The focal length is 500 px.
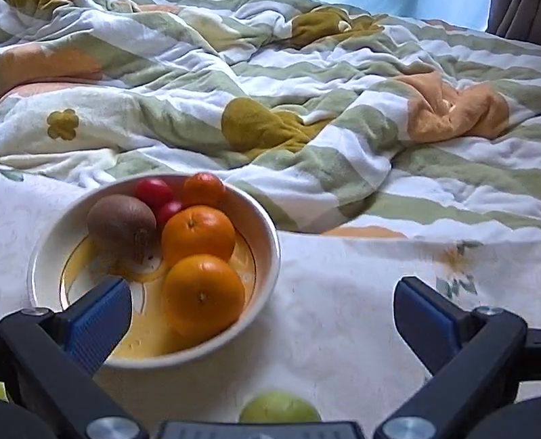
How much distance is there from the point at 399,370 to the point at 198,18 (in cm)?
96.2

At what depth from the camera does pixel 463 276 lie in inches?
15.72

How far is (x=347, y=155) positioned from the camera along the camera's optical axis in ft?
2.379

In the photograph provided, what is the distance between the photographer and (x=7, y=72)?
3.120ft

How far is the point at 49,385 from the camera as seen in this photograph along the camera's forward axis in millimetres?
70

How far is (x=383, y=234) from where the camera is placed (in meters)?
0.642

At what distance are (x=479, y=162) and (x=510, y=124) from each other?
128 mm

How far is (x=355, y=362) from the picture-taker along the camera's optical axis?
34.7cm

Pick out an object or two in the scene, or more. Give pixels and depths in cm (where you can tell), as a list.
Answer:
- floral cloth (387,290)
- tangerine (204,189): 40.9 cm
- green apple (279,407): 28.0 cm
- bowl (263,262): 39.1 cm
- kiwi (121,220): 39.3 cm

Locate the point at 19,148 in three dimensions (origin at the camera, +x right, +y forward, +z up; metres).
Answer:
(-0.449, 0.821, 0.119)

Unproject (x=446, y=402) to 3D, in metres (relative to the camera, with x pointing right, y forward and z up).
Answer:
(0.025, 0.067, -0.027)

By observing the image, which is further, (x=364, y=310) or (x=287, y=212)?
(x=287, y=212)

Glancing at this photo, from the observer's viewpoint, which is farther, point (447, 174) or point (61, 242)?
point (447, 174)

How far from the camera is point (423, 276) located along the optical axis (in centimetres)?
40.5

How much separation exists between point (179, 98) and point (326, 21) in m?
0.475

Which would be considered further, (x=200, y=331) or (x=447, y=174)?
(x=447, y=174)

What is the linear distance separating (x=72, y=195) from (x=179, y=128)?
1.243ft

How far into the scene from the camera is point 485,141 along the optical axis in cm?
83.7
